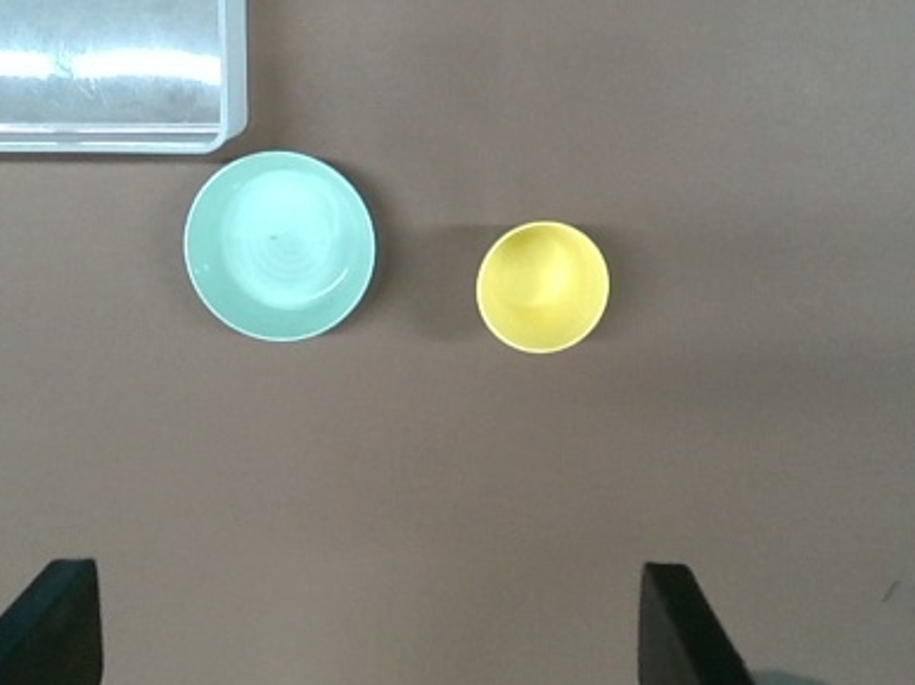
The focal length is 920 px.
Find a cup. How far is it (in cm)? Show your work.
Location: (544, 285)
Edges: (477, 287), (610, 287)
Size in the image = 610 - 477 = 133 px
Real size: about 8.3 cm
Depth = focal length * real size / size in the image = 920 * 8.3 / 133 = 57.4 cm
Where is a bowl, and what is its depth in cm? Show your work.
Location: (278, 245)
Edges: (183, 246), (375, 246)
Size in the image = 375 - 183 = 192 px
Real size: about 12.3 cm
Depth = focal length * real size / size in the image = 920 * 12.3 / 192 = 58.9 cm
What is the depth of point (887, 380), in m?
0.621
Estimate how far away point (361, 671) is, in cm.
65.7
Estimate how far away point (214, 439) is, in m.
0.636
